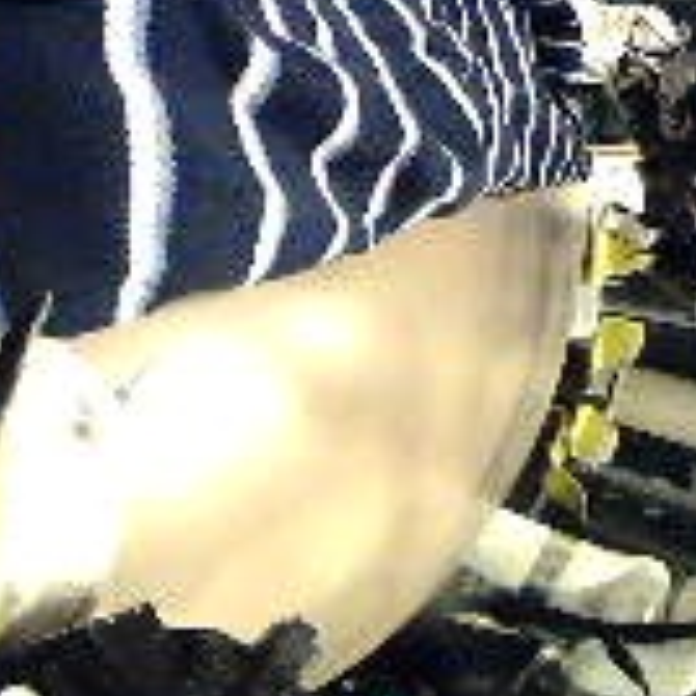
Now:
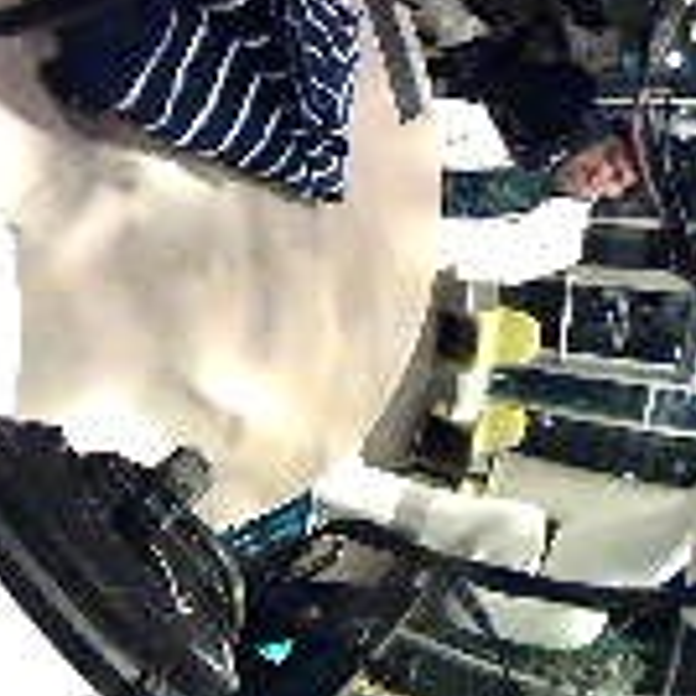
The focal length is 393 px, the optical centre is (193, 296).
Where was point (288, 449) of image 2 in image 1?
[417, 580]
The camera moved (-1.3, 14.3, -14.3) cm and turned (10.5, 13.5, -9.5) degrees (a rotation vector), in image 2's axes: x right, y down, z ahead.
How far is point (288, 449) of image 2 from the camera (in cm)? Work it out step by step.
Match in image 1: (417, 580)
Lens distortion: too large to triangulate
Depth by eye ≈ 36.9 cm
